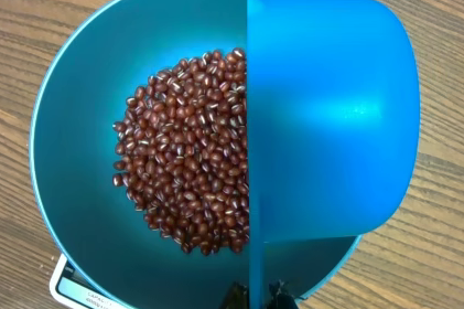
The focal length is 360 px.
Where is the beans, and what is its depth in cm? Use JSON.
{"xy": [189, 142], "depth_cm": 21.1}
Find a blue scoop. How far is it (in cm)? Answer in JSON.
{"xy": [332, 121], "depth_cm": 9.4}
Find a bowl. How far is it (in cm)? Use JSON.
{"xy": [85, 199], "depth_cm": 19.2}
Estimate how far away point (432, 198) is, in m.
0.275
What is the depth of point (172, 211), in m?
0.218
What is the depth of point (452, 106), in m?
0.273
